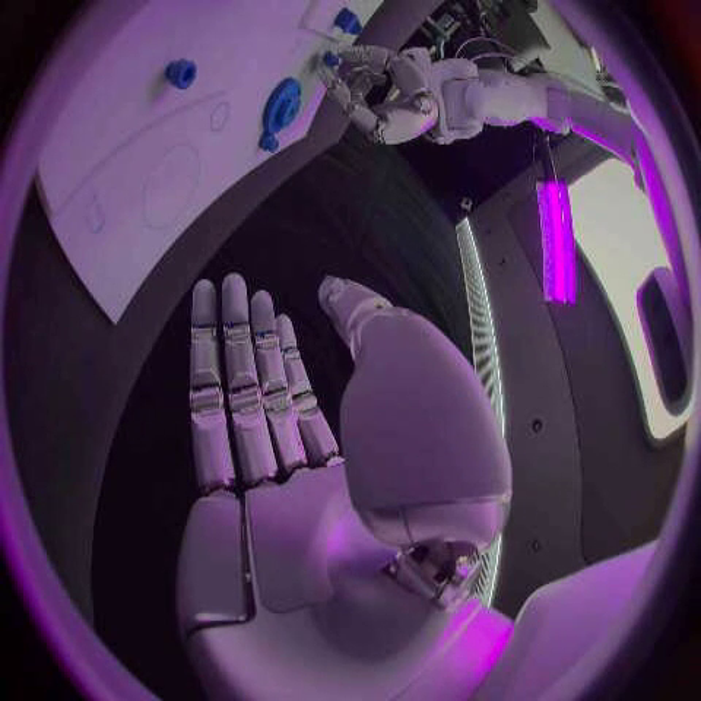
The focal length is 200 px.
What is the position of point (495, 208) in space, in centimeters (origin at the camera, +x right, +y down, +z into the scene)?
(200.3, -152.5, 194.6)

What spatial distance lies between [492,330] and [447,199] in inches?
68.02

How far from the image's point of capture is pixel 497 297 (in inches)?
67.60

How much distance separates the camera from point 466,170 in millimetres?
1925

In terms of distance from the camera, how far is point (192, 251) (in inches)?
7.44

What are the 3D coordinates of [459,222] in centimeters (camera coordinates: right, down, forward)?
(175.0, -158.4, 254.8)

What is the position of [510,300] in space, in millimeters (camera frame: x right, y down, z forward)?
(1653, -396, 1568)

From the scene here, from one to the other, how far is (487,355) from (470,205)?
6.300 ft

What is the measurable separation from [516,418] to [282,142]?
194.1cm

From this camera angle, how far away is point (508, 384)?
1.38m

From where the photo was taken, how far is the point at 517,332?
4.681 feet

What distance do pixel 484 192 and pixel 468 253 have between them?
32.74 inches

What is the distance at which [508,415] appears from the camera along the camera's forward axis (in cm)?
129.8

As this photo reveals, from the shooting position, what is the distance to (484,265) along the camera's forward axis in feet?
6.47

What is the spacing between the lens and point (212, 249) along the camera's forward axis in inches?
9.57

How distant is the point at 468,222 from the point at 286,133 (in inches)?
122.64

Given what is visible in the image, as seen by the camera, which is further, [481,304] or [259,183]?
[481,304]

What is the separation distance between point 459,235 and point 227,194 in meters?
3.17

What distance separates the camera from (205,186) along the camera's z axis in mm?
143
